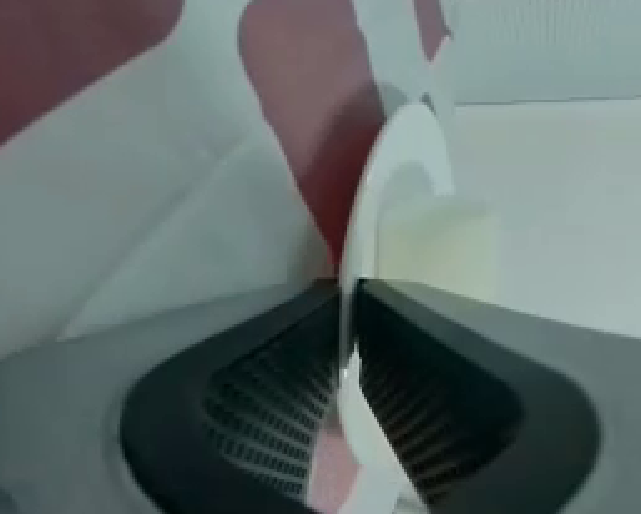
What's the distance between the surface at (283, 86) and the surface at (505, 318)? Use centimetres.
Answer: Roughly 8 centimeters
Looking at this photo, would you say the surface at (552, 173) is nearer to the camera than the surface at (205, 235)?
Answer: No
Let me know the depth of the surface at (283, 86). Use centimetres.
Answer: Roughly 9 centimeters
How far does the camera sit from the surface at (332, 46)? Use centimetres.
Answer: Roughly 11 centimeters
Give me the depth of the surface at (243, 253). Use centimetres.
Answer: Roughly 9 centimeters
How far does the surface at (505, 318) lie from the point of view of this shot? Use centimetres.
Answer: Roughly 9 centimeters
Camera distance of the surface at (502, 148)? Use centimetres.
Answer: Roughly 182 centimeters
